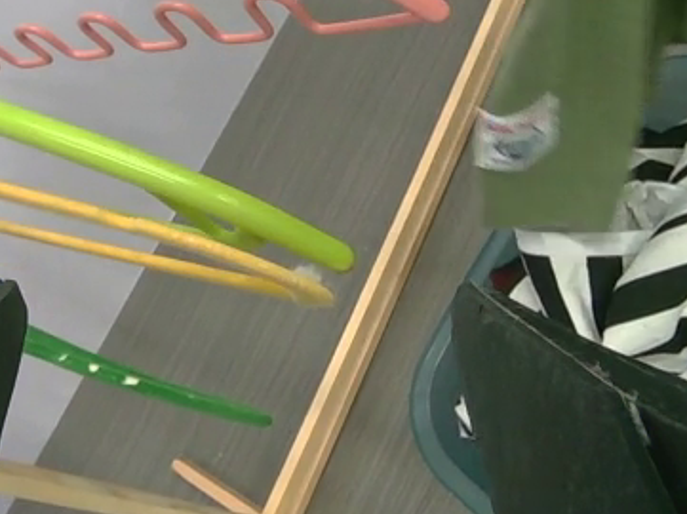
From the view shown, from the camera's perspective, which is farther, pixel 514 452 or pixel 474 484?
pixel 474 484

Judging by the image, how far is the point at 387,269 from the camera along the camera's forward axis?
2.196 ft

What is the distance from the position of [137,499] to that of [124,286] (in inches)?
16.18

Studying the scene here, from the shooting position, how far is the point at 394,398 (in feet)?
2.15

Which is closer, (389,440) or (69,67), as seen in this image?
(389,440)

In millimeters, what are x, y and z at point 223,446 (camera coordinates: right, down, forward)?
(-116, 181, 720)

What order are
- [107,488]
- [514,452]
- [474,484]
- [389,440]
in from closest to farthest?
1. [514,452]
2. [107,488]
3. [474,484]
4. [389,440]

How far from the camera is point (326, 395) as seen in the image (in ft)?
2.12

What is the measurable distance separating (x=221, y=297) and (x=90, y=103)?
0.25m

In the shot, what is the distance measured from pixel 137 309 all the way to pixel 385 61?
39.4 centimetres

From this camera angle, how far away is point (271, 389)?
0.72 metres

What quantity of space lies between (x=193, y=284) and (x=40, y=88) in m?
0.27

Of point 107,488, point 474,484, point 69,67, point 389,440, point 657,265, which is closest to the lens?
point 657,265

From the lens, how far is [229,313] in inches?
30.70

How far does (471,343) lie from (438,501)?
497 millimetres

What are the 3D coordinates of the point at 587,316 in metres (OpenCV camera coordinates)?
(0.128, 0.031, 0.416)

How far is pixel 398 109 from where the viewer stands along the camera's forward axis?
0.78m

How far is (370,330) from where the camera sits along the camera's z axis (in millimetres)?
671

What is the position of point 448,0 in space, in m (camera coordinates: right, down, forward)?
(0.111, -0.275, 0.802)

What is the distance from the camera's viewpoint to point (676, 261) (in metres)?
0.40

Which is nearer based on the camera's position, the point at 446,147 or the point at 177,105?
the point at 446,147

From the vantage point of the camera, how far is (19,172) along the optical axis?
0.71m

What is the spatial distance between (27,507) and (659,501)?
0.86 meters
